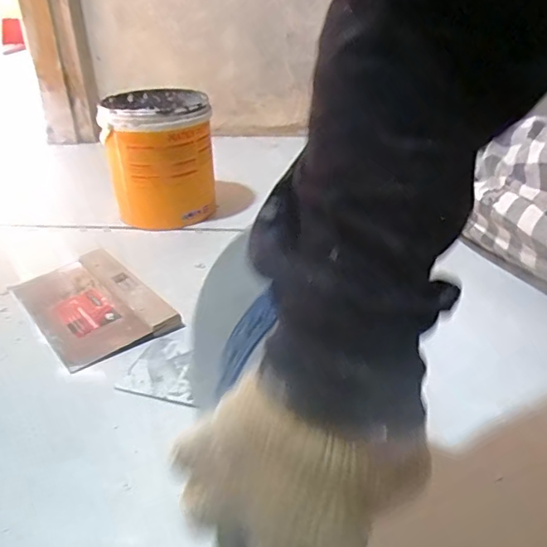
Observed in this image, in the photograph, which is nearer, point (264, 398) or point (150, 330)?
point (264, 398)

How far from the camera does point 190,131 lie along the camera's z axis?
2.350 ft

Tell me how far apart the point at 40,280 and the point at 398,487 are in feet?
1.74

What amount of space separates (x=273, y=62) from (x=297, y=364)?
3.141ft

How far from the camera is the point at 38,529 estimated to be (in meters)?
0.36

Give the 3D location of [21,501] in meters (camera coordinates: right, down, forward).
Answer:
(-0.176, 0.160, 0.374)

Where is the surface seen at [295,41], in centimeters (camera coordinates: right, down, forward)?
(4.4, -45.9, 106.0)

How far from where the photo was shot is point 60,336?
54.0cm

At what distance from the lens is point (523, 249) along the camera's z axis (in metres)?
0.56

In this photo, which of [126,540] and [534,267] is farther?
[534,267]

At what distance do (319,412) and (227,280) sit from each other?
11.3 cm

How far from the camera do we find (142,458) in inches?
15.79

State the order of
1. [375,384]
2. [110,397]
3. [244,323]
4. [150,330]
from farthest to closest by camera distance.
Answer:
[150,330]
[110,397]
[244,323]
[375,384]

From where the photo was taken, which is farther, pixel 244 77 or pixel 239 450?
pixel 244 77

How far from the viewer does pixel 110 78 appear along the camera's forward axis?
1.15 metres

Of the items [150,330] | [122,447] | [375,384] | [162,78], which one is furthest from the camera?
[162,78]

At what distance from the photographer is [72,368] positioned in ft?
1.63

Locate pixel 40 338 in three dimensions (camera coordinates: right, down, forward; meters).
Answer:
(-0.233, 0.065, 0.535)

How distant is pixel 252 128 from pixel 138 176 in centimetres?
48.2

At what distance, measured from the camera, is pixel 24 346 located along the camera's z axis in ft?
1.72

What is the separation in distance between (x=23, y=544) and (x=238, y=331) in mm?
217

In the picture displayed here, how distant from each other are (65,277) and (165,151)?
0.21m

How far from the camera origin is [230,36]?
100.5 centimetres
